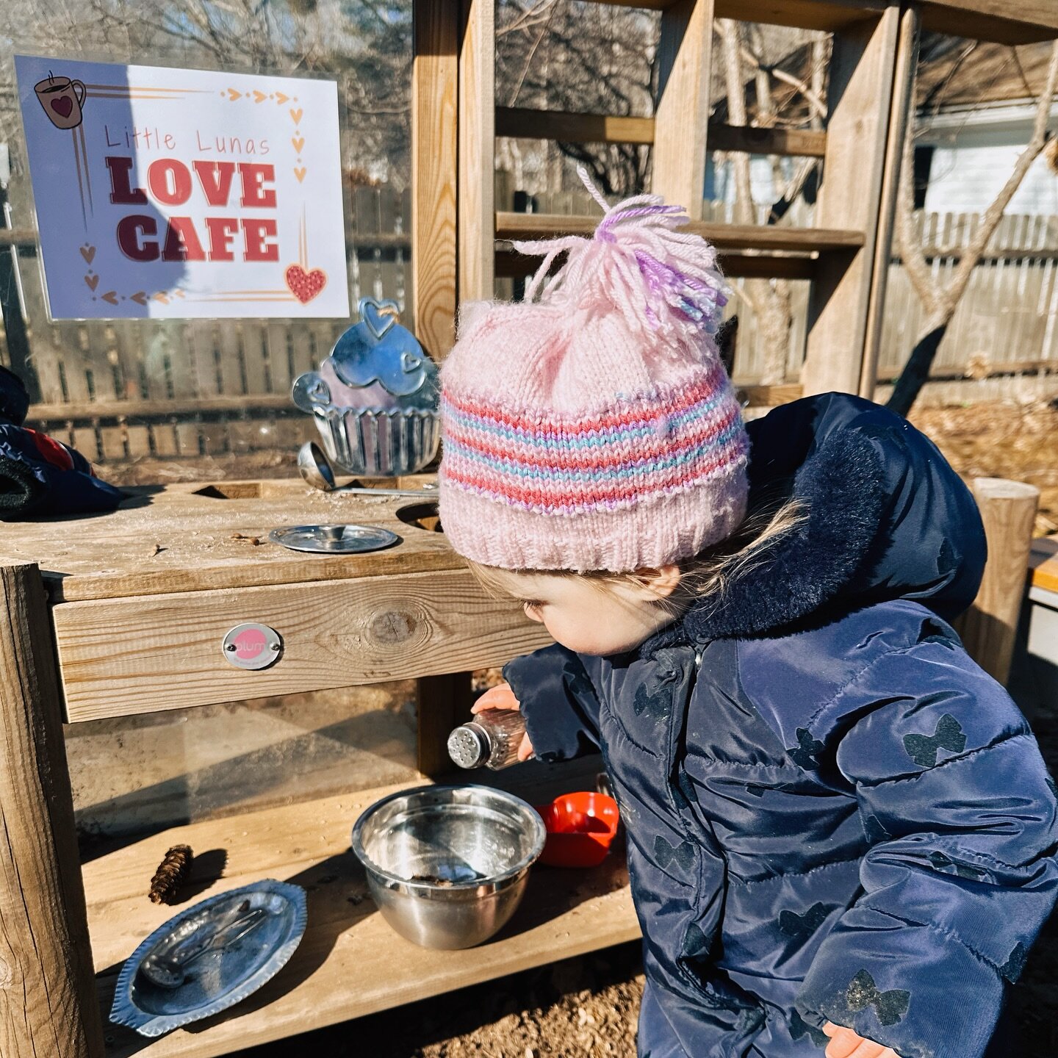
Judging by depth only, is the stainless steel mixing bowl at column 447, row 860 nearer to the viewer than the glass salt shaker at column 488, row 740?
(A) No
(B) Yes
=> A
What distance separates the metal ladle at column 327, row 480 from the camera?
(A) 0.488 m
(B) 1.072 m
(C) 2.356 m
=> B
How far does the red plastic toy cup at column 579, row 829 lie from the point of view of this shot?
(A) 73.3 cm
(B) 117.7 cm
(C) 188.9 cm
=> B
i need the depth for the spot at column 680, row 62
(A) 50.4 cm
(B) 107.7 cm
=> B
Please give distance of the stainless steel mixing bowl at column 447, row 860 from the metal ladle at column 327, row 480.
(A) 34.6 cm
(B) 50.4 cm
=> A
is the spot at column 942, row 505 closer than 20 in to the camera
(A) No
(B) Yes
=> A
